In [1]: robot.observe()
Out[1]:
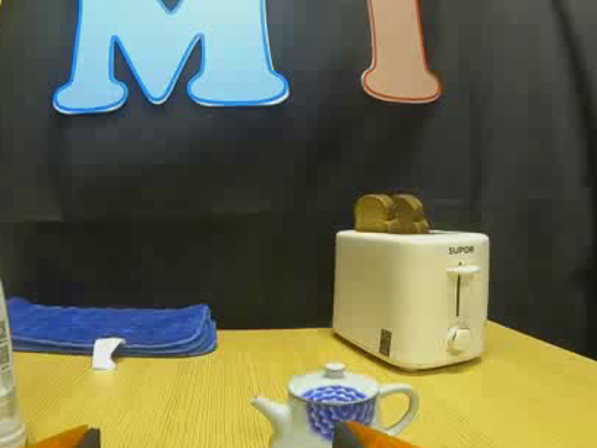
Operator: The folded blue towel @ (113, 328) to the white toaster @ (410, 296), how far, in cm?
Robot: Around 37.1 cm.
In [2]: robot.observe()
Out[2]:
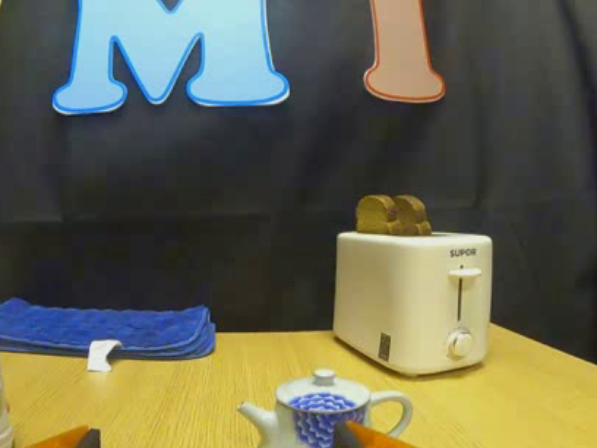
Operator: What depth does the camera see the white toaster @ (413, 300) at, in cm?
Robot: Around 46.8 cm.
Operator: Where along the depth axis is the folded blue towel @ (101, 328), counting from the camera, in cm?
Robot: Around 55.1 cm.
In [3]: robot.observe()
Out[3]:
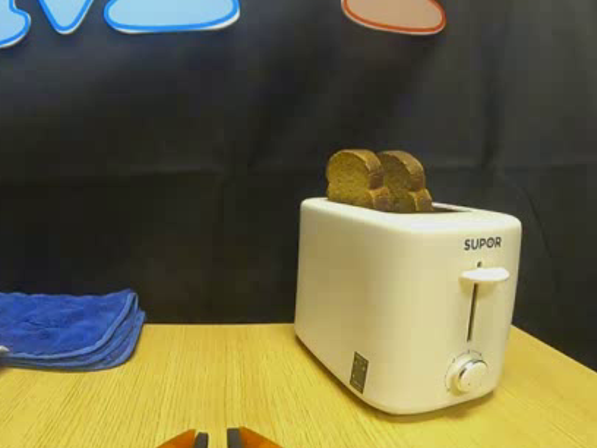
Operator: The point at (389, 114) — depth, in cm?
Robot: Around 55.0 cm.
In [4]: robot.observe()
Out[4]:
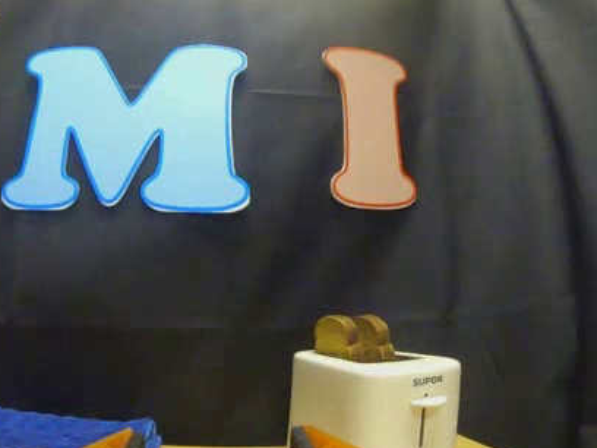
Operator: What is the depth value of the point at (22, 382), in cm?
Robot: Around 53.5 cm.
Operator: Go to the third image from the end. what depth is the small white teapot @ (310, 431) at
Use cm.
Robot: Around 25.3 cm.
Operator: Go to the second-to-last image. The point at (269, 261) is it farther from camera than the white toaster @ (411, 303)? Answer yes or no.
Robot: Yes.
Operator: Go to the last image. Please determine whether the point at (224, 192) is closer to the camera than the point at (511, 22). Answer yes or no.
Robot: Yes.
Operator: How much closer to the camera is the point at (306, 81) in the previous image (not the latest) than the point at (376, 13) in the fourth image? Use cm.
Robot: 32.0 cm.
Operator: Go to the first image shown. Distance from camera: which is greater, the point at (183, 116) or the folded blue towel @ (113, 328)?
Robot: The point at (183, 116).
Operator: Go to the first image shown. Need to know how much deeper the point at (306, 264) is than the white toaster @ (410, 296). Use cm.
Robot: Around 23.2 cm.
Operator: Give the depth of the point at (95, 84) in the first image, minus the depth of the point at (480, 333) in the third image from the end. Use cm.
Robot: 15.3 cm.
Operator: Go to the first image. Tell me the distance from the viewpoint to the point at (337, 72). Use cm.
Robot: Around 72.5 cm.
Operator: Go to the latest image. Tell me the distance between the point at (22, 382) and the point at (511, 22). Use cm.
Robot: Around 114.5 cm.
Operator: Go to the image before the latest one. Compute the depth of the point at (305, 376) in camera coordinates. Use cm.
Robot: Around 39.2 cm.
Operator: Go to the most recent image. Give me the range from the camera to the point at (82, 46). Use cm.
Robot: Around 66.5 cm.
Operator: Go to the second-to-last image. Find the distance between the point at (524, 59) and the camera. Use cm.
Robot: Around 55.2 cm.
